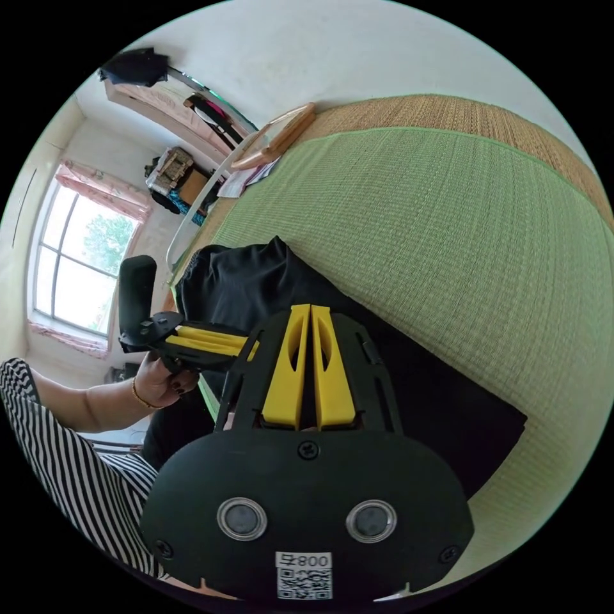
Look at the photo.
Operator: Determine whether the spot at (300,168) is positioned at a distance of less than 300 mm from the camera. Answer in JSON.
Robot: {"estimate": false}
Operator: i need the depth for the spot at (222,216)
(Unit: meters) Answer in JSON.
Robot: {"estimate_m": 0.657}
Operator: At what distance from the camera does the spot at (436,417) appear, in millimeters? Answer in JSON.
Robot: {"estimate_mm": 144}
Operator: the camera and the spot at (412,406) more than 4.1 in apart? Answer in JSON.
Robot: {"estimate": true}
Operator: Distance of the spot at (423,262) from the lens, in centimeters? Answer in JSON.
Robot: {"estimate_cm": 19.9}
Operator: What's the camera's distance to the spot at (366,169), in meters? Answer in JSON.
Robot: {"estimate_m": 0.284}
